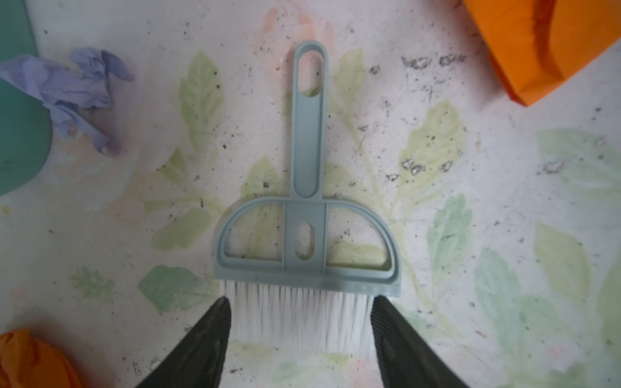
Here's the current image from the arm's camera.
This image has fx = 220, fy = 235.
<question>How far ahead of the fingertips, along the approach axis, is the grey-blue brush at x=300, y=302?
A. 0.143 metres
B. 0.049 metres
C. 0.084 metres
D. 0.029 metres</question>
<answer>D.</answer>
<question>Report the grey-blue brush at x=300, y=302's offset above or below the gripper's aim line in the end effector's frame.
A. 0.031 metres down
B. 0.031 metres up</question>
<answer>A.</answer>
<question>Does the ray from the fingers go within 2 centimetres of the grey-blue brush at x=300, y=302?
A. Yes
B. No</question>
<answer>B.</answer>
